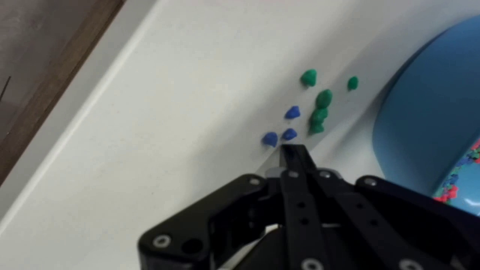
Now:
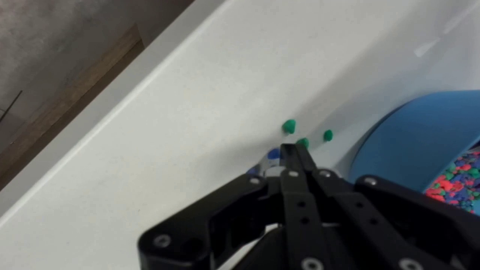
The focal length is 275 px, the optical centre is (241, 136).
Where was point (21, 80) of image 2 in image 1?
[7, 65]
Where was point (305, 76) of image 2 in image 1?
[325, 13]
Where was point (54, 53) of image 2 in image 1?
[34, 31]
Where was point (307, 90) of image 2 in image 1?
[328, 30]
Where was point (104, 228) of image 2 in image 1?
[118, 216]
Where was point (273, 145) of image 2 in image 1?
[291, 102]
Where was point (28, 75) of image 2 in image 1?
[13, 58]
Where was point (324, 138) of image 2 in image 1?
[349, 87]
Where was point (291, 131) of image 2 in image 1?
[312, 83]
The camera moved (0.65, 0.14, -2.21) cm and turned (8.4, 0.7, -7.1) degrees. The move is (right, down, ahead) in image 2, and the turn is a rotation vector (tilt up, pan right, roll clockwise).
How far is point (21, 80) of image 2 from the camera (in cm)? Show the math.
Match in image 1: (7, 65)
Lens distortion: small
Corrected for the turn = (7, 65) rotated by (-8.4, -0.7, 7.1) degrees = (17, 79)
Shift in x = 17 - 21 = -4 px, too small to triangulate
Estimated depth ~ 83.1 cm
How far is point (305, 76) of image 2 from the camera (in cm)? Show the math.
Match in image 1: (325, 13)
Lens distortion: small
Corrected for the turn = (325, 13) rotated by (-8.4, -0.7, 7.1) degrees = (329, 69)
Shift in x = 329 - 305 = 24 px
Pixels from centre = 329 - 241 = 88 px
Depth = (focal length * move right - pixels from centre * move ahead) / shift = (275 * 0.65 - 88 * (-2.21)) / 24 = (178.75 - (-194.48)) / 24 = 373.23 / 24 = 15.6 cm
